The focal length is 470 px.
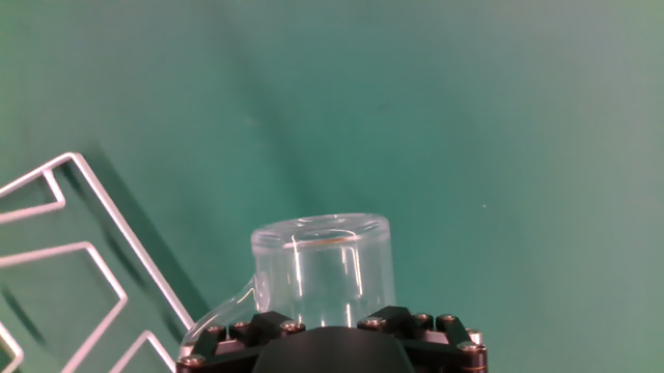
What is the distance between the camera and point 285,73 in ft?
1.11

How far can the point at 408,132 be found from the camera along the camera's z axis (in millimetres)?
359

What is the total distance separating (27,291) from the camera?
0.33 meters

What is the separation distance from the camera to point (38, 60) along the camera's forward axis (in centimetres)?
31.2

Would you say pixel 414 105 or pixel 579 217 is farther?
pixel 579 217

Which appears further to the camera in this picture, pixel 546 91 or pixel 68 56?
pixel 546 91

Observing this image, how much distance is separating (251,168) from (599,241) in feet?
0.96

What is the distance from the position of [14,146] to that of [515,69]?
0.37 metres

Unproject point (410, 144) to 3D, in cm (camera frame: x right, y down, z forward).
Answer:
(5.7, -3.7, 36.0)

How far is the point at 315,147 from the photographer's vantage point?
0.35m

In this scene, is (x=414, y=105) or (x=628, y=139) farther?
(x=628, y=139)

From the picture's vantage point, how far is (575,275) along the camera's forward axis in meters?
0.39

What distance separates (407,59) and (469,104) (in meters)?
0.06

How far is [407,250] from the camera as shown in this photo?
0.37 metres

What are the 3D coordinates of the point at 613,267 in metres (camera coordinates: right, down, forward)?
(0.235, 0.063, 0.398)

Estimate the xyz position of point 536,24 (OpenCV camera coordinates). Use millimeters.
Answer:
(156, -132, 367)

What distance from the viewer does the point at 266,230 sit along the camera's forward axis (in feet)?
1.11

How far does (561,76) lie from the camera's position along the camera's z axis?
37.4 cm

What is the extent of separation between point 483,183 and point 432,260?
0.241ft

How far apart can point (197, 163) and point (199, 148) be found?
0.01m

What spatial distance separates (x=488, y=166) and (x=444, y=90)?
2.73 inches
